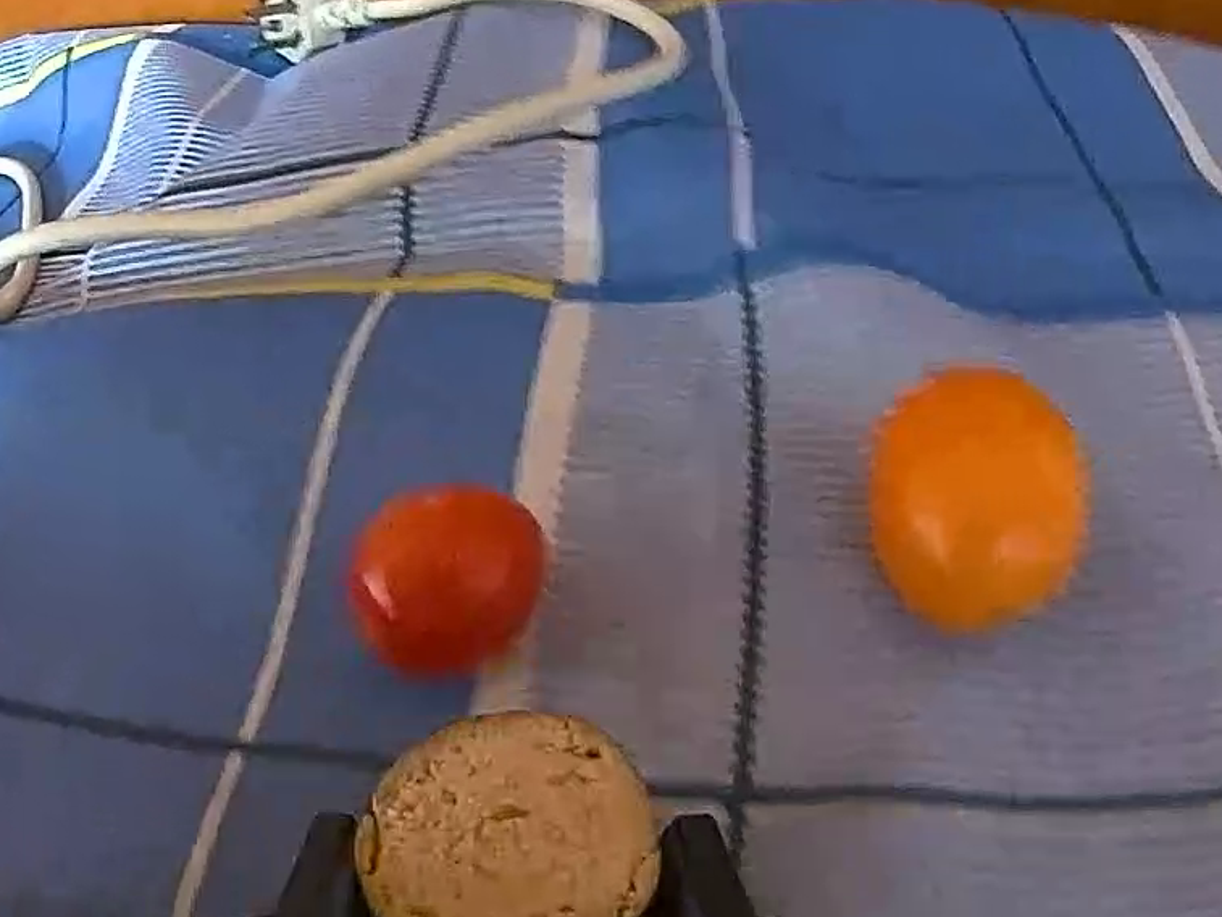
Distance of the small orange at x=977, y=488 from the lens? 12.3 cm.
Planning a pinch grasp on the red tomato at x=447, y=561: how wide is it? 2.7 cm.
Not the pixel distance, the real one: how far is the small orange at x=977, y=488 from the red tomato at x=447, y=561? 7.4 cm.
